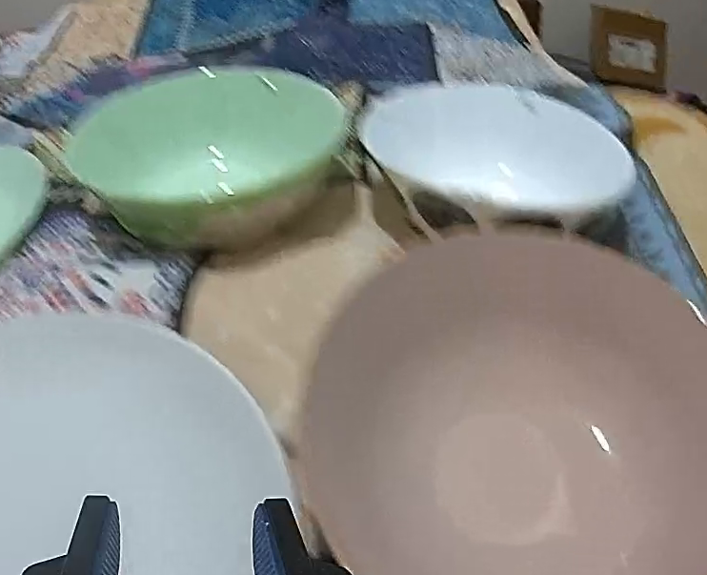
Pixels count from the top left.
Checking point [237, 132] against point [345, 262], the one with less depth is point [345, 262].
From the lens, point [514, 363] is about 223mm away.
The segment joining point [92, 311] and point [72, 120] has a length of 269mm.
Along the camera's viewing axis, point [128, 427] is 185mm out.
The z-distance from the camera to point [92, 311] is 238mm.
